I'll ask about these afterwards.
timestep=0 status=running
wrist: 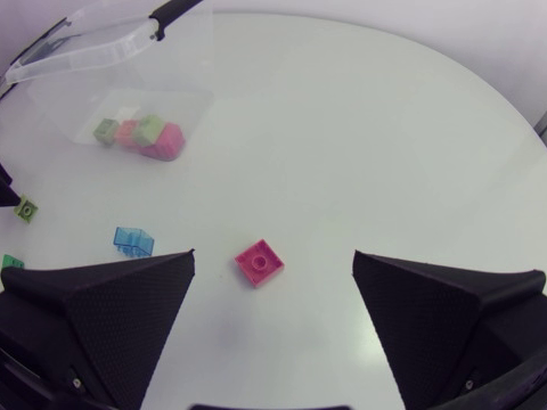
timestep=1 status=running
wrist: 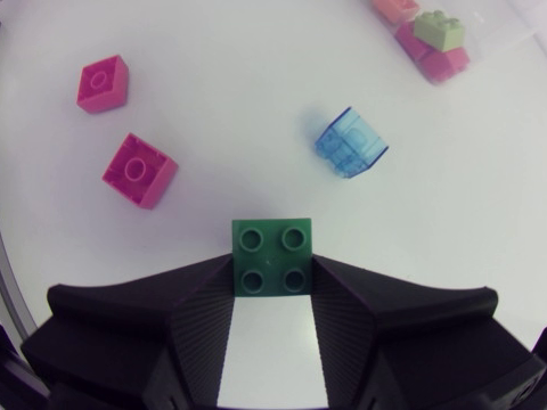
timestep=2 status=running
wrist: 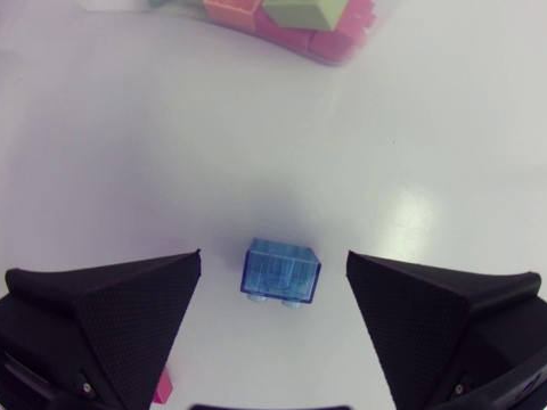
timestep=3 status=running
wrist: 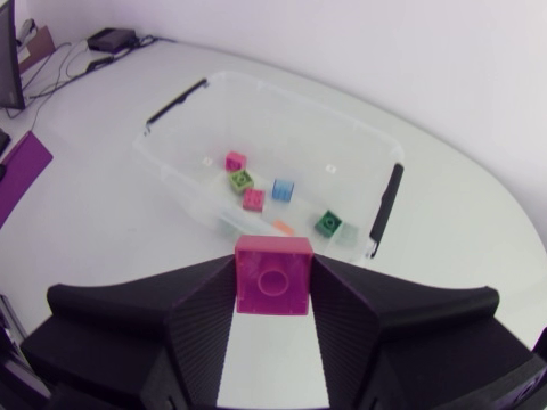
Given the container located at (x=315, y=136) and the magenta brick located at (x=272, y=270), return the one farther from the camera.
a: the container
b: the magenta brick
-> a
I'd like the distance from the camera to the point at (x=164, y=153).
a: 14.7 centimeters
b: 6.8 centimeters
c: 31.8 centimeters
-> c
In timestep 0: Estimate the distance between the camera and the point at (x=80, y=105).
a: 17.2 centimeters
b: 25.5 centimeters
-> b
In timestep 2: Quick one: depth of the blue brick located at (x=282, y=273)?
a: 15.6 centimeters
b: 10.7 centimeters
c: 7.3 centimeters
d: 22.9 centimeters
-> b
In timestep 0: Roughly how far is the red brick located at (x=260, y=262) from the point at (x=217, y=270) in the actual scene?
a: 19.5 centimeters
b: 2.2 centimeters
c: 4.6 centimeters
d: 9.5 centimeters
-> c
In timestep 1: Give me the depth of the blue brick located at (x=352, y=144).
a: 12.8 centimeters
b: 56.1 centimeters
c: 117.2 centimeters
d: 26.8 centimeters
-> a
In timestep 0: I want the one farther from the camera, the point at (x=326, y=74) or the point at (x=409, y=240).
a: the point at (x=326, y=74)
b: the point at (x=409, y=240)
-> a
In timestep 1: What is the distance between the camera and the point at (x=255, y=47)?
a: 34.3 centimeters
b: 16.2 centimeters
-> b
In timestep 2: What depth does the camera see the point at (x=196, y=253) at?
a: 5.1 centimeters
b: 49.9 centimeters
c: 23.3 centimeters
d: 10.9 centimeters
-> d
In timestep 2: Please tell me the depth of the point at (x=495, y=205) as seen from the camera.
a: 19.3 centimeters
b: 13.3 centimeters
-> b
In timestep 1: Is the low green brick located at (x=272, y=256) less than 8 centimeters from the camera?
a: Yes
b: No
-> b
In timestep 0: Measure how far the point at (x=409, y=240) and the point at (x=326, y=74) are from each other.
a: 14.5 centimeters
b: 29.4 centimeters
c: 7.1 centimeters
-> b
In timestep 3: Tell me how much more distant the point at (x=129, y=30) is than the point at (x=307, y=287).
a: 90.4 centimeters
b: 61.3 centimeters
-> b
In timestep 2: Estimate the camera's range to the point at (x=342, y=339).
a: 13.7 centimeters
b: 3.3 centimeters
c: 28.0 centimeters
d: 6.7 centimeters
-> a
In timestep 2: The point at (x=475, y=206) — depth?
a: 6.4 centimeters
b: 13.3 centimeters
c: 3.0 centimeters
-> b
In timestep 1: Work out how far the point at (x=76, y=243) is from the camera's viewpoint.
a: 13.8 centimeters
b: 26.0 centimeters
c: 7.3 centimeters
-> a
